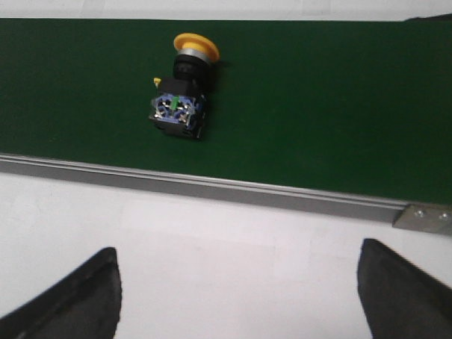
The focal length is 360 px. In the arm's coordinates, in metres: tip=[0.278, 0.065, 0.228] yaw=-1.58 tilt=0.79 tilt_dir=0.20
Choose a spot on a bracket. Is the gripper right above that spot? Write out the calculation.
Bracket: pixel (437, 218)
Going straight down, the gripper lands at: (298, 306)
Error right in the picture ≈ 0.106 m
Error up in the picture ≈ 0.051 m
Picture right, in the arm's axes = (cos(yaw), sin(yaw)) = (cos(-1.58), sin(-1.58)) = (-0.009, -1.000)
Picture up, in the arm's axes = (-sin(yaw), cos(yaw)) = (1.000, -0.009)
Move = error right · picture right + error up · picture up = 0.106 · (-0.009, -1.000) + 0.051 · (1.000, -0.009) = (0.050, -0.106) m
Target = tip + move = (0.278, 0.065) + (0.050, -0.106) = (0.328, -0.041) m
Length of the move = √(0.050² + (-0.106)²) = 0.117 m
Lined up (within 0.02 m)? 0.117 ≥ 0.02, so no
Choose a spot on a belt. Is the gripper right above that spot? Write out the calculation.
Belt: pixel (336, 104)
Going straight down, the gripper lands at: (298, 306)
Error right in the picture ≈ 0.049 m
Error up in the picture ≈ 0.138 m
Picture right, in the arm's axes = (cos(yaw), sin(yaw)) = (cos(-1.58), sin(-1.58)) = (-0.009, -1.000)
Picture up, in the arm's axes = (-sin(yaw), cos(yaw)) = (1.000, -0.009)
Move = error right · picture right + error up · picture up = 0.049 · (-0.009, -1.000) + 0.138 · (1.000, -0.009) = (0.138, -0.050) m
Target = tip + move = (0.278, 0.065) + (0.138, -0.050) = (0.416, 0.015) m
Length of the move = √(0.138² + (-0.050)²) = 0.147 m
Lined up (within 0.02 m)? 0.147 ≥ 0.02, so no
